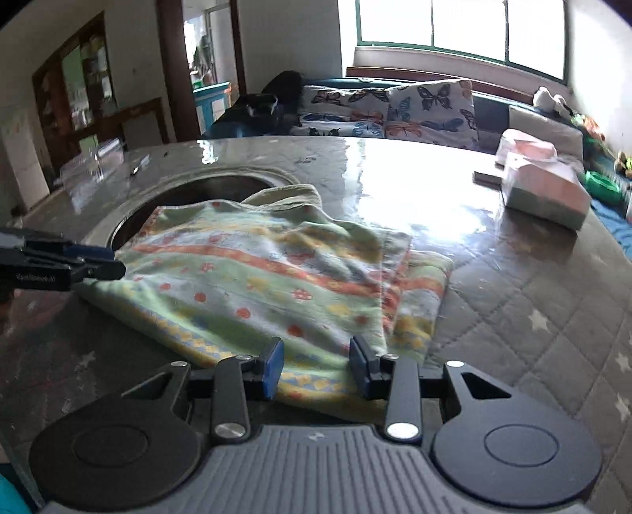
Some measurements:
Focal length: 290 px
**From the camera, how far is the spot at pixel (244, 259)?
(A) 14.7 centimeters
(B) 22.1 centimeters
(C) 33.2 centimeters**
B

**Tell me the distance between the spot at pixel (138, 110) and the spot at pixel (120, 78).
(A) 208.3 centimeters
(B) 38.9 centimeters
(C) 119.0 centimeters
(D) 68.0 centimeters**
D

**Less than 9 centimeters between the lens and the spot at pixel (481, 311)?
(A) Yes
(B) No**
B

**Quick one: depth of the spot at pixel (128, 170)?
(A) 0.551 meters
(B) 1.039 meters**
A

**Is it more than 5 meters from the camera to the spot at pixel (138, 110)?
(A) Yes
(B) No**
B

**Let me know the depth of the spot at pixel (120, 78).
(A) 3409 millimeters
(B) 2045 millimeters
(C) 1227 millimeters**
B

